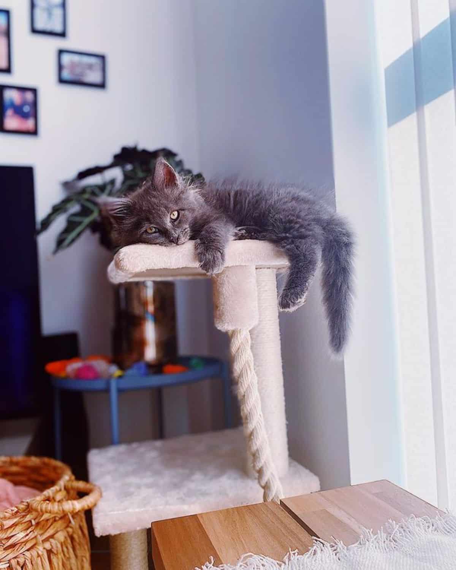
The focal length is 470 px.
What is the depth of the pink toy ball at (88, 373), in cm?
135.4
